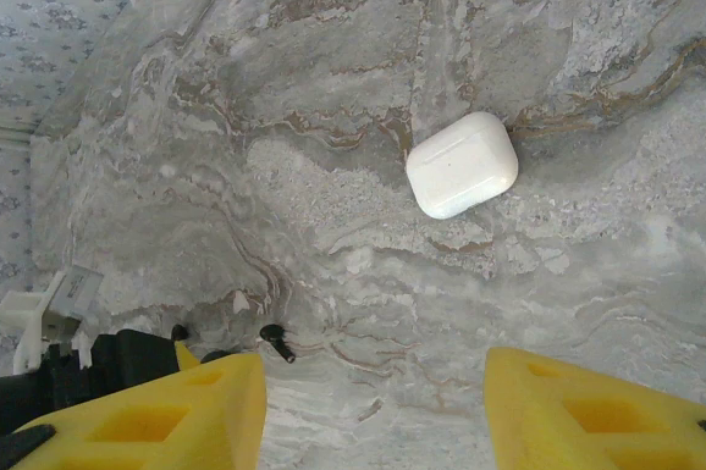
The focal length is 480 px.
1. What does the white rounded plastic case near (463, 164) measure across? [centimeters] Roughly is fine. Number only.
6
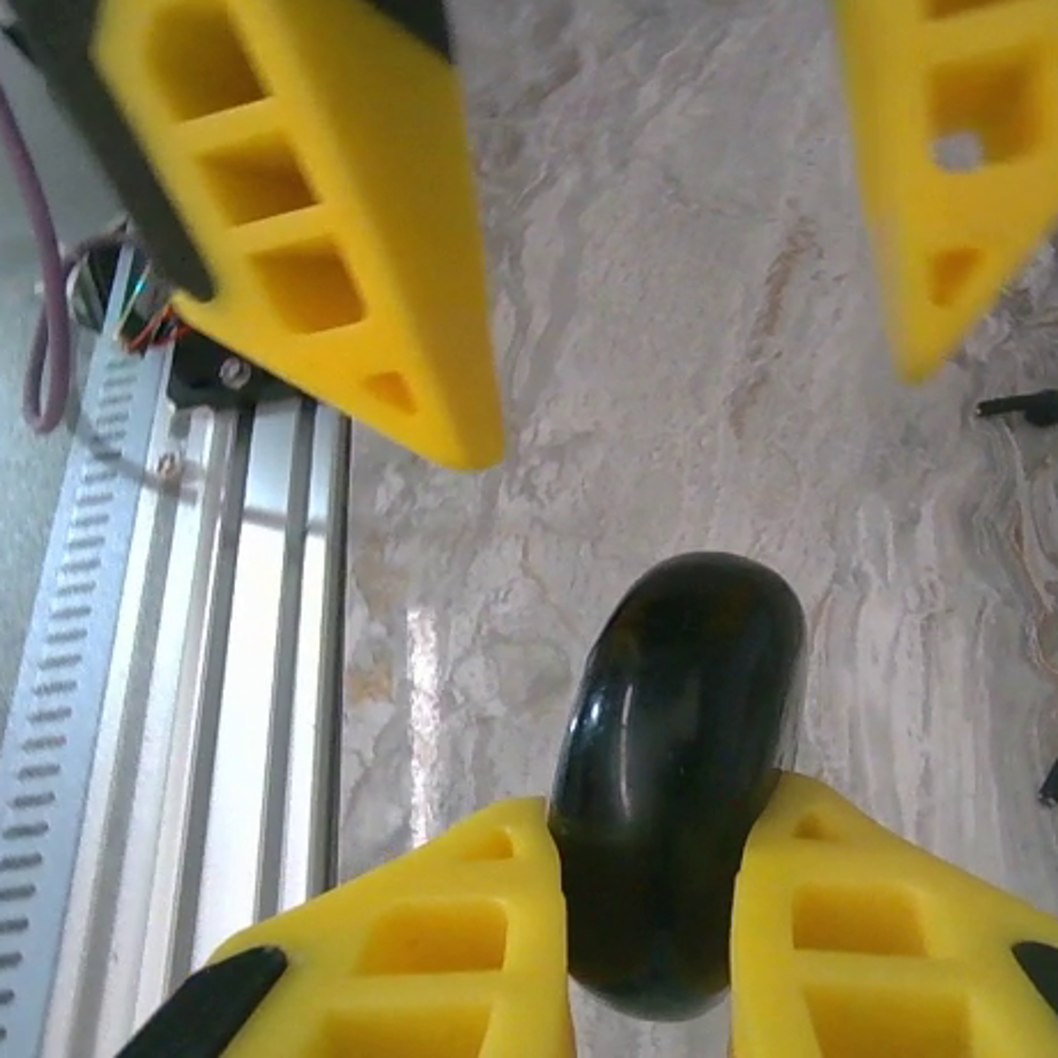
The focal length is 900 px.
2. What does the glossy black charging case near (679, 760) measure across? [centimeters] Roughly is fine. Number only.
2
